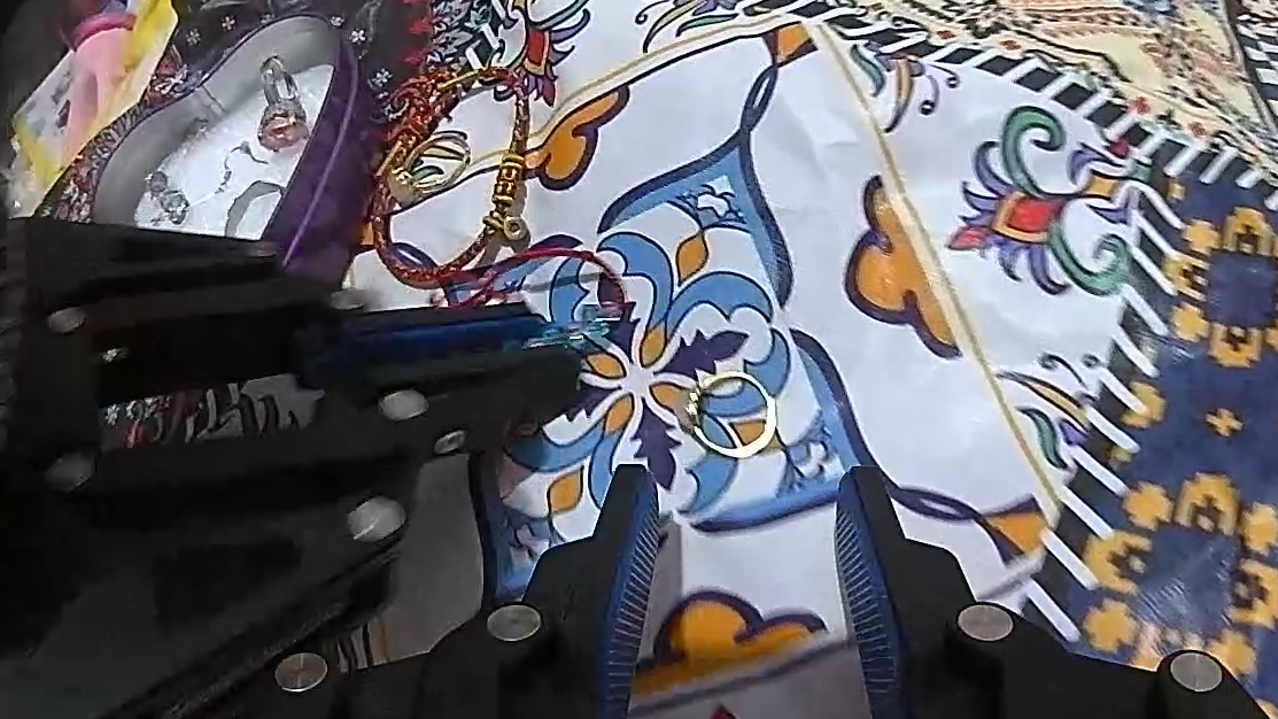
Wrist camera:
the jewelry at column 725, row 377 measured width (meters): 0.020
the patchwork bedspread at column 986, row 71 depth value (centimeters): 15.9
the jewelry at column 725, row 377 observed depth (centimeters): 15.6
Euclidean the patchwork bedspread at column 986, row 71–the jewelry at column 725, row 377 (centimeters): 9.7
